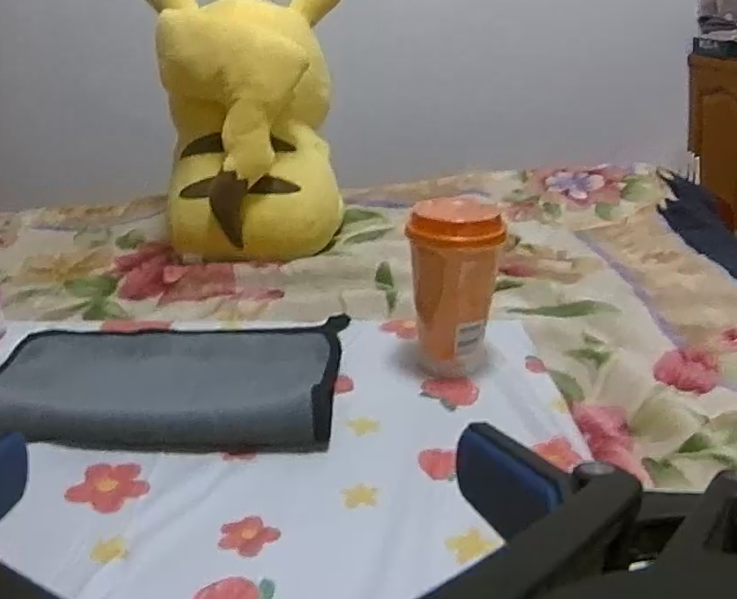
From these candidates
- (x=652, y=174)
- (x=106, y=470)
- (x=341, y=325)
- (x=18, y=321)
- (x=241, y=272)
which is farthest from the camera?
(x=652, y=174)

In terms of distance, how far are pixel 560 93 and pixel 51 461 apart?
5.683 ft

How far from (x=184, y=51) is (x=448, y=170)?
1210 millimetres

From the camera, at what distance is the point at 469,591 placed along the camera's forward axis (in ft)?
0.213

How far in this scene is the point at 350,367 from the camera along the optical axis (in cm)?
55.6

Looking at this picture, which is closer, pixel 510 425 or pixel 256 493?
pixel 256 493

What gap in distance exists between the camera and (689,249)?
0.858 m

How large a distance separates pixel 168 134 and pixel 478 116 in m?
0.892

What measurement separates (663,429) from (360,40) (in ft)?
4.885

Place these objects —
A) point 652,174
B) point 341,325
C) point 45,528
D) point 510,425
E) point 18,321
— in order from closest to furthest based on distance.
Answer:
point 45,528
point 510,425
point 341,325
point 18,321
point 652,174

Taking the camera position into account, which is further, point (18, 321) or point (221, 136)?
point (221, 136)

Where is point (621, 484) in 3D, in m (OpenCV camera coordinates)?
(0.039, 0.027, 0.090)

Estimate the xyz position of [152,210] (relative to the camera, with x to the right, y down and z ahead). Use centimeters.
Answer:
(-36.2, -15.0, 105.2)

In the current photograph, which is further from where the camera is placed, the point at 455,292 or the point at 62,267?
the point at 62,267

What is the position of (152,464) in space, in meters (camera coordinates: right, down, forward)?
(-0.146, 0.116, 0.423)

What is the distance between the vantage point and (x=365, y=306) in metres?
0.715

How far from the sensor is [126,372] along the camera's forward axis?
52.0cm

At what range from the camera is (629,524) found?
8.8cm

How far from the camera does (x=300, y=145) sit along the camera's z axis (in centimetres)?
85.4

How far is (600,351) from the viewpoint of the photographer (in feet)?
1.947

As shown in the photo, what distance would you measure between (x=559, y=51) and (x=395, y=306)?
4.446 ft

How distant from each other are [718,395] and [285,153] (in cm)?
59.4

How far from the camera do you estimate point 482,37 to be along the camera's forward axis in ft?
5.623
